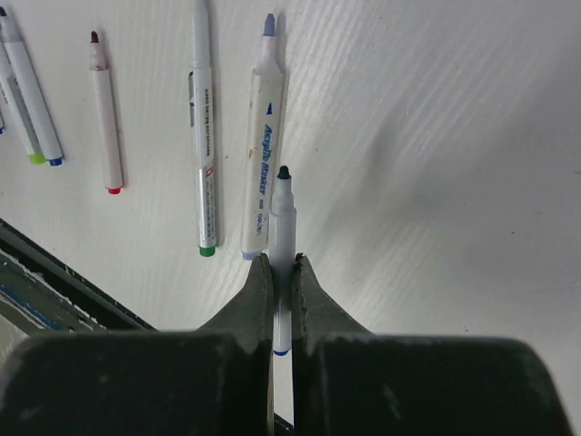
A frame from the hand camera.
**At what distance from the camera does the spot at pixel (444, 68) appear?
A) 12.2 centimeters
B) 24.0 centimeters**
A)

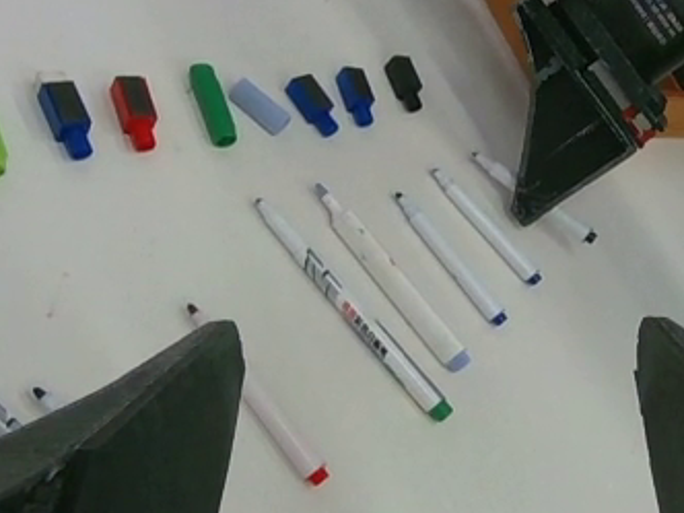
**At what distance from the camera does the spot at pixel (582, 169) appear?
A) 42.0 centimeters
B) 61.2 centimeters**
A)

